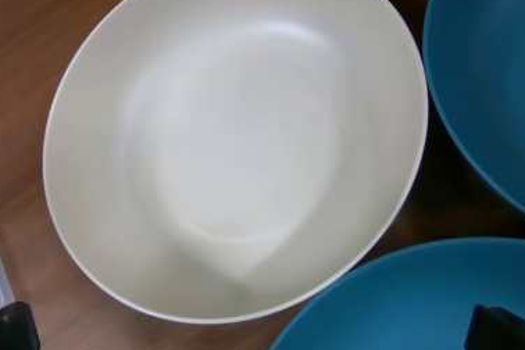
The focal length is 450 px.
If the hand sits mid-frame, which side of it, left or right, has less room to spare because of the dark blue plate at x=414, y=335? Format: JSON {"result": "right"}
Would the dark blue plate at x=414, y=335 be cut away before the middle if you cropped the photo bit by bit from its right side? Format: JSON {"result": "yes"}
